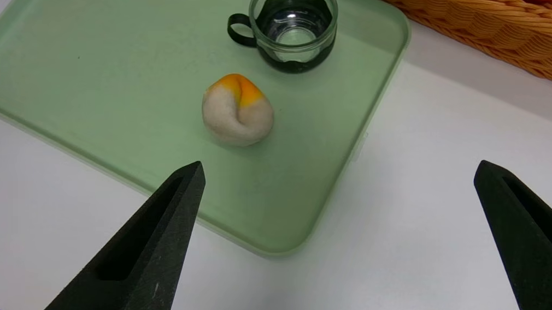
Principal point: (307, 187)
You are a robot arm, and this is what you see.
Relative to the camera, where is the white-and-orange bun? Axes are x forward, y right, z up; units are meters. 0.295, -0.058, 0.064
